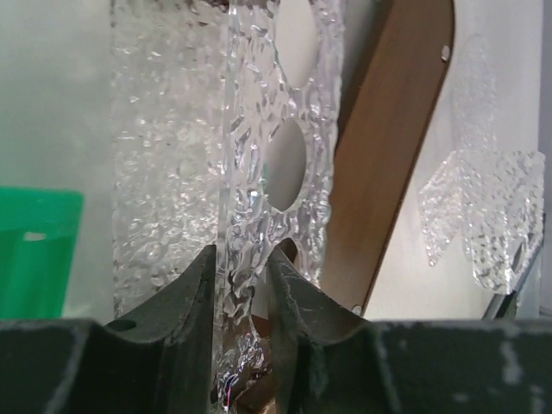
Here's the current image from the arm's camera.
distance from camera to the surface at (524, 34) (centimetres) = 54
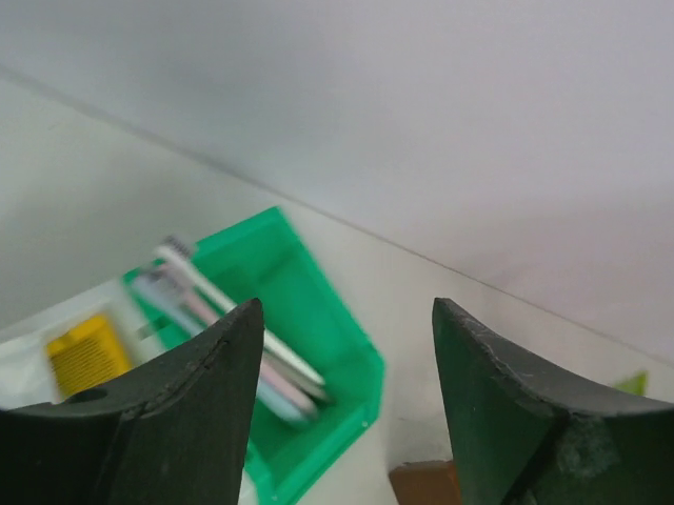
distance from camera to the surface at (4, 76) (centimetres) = 34
